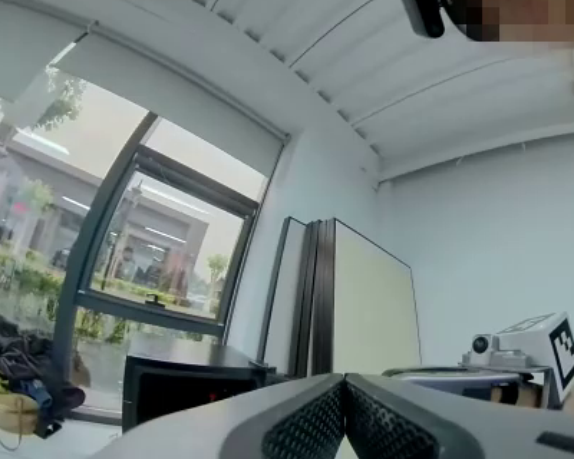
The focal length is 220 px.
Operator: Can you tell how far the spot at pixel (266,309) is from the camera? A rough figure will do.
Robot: 116 centimeters
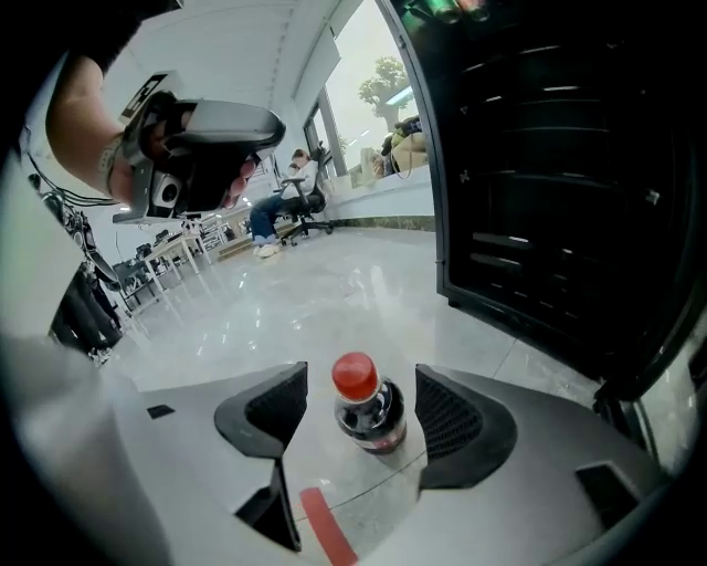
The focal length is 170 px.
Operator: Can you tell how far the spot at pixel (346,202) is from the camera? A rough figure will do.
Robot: 180 centimeters
